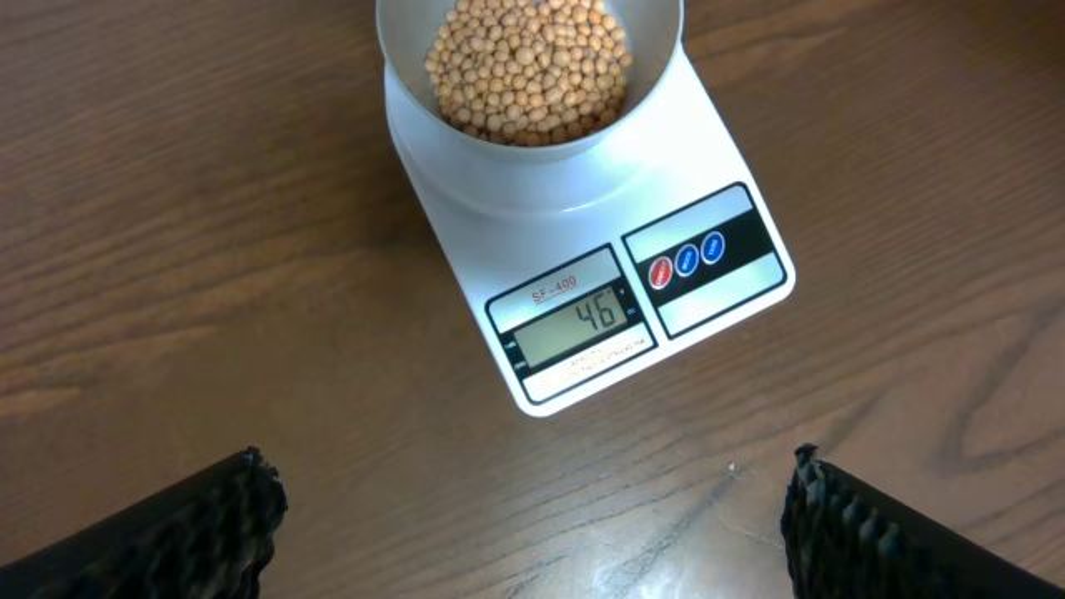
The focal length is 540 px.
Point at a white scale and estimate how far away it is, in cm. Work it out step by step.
Location: (616, 250)
Opposite edges: (446, 252), (723, 123)
Apparent span = √((723 − 446)² + (252 − 123)²) = 306 px
Actual span ≈ 15.0 cm
Depth = focal length × actual span ÷ apparent span = 540 × 15.0 ÷ 306 = 26.5 cm
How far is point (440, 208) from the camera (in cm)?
25.8
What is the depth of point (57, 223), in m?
0.279
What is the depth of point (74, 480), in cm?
26.2
